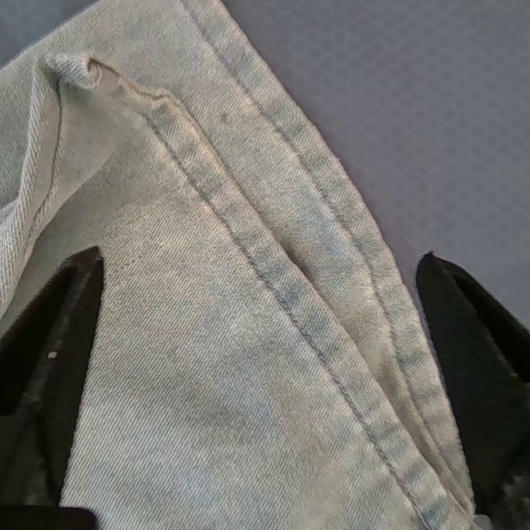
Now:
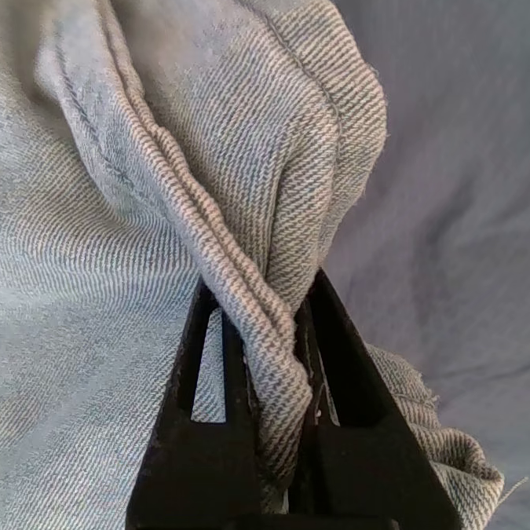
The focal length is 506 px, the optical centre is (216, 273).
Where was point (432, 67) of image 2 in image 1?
out of view
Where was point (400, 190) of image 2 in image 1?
out of view
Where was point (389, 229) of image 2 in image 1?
out of view
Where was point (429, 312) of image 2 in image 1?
out of view
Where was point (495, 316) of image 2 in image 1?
out of view
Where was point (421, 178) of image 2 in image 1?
out of view
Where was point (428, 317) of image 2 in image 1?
out of view
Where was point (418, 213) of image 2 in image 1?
out of view
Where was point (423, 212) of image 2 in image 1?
out of view
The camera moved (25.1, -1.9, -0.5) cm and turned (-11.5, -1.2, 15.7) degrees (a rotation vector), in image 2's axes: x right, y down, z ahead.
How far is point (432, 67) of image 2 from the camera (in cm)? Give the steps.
Same point in image 1: out of view, so can't triangulate
Depth by eye: about 19.8 cm
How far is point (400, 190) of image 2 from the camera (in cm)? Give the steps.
Same point in image 1: out of view, so can't triangulate
Depth by eye: about 20.7 cm
